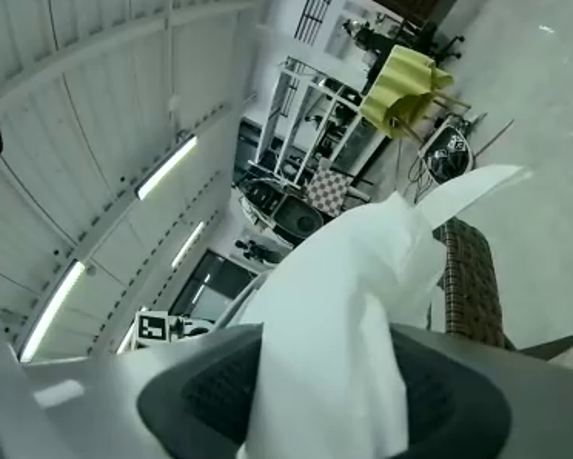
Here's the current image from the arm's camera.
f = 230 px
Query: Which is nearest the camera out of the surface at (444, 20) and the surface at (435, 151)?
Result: surface at (435, 151)
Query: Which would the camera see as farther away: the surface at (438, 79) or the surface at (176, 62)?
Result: surface at (176, 62)
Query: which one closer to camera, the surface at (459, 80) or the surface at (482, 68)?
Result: surface at (482, 68)
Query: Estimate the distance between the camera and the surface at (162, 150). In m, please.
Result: 3.17
